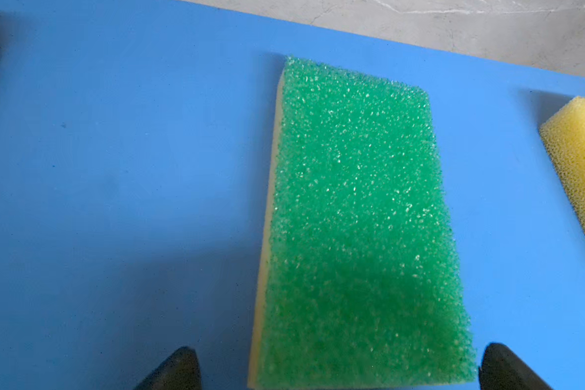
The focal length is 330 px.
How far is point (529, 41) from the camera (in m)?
0.439
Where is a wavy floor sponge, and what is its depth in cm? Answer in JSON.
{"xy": [363, 320], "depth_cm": 9.9}
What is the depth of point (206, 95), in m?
0.141
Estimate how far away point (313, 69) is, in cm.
13.9
